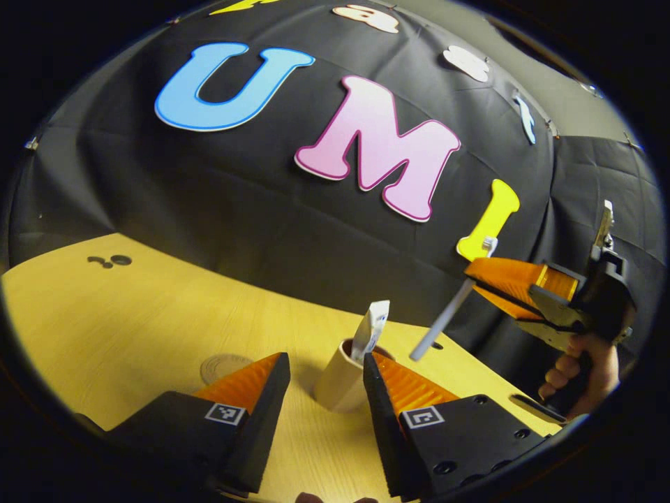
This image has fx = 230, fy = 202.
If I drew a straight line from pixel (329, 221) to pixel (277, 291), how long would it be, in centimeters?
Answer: 23.7 centimeters
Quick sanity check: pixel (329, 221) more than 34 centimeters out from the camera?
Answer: Yes
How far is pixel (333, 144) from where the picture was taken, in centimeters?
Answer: 41.2 centimeters
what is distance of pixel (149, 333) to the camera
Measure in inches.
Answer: 8.1 inches
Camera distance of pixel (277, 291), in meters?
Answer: 0.537 meters
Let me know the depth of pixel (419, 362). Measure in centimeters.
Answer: 43.3 centimeters
